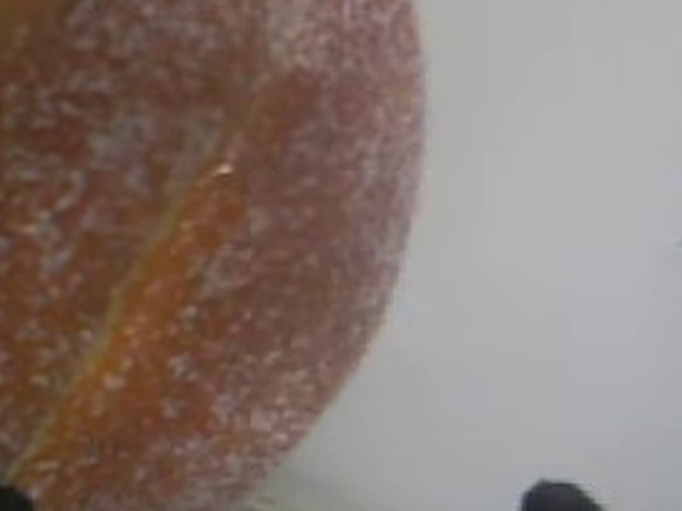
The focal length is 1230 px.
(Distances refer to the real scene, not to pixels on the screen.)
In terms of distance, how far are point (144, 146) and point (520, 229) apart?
8.5cm

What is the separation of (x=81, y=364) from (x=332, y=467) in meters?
0.07

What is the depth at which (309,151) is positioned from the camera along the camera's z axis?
130 mm

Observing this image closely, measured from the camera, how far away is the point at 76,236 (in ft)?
0.38

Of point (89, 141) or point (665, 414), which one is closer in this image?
point (89, 141)

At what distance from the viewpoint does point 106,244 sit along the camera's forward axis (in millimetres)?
117

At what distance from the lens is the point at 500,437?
189 millimetres

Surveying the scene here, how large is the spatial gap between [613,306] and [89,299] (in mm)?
100

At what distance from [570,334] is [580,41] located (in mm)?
45

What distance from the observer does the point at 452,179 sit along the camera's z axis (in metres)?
0.19

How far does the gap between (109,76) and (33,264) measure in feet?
0.07

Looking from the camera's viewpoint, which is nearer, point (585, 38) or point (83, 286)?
point (83, 286)

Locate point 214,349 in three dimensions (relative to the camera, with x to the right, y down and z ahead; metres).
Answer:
(-0.013, 0.010, 0.127)

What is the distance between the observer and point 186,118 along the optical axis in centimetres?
12.0

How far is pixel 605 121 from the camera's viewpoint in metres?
0.19

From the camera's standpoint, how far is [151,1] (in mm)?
123

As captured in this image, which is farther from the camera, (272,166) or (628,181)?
(628,181)

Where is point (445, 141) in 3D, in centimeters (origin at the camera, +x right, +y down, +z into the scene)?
(1.6, -1.7, 18.8)

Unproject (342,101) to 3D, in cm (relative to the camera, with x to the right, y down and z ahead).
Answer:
(0.0, -1.7, 13.5)

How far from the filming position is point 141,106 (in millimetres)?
119
